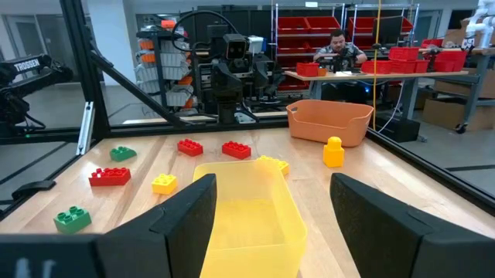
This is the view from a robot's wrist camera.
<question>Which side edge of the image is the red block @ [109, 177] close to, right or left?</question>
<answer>left</answer>
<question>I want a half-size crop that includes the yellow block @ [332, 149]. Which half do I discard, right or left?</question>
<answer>left</answer>
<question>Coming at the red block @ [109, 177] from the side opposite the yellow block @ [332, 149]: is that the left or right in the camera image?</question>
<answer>left</answer>
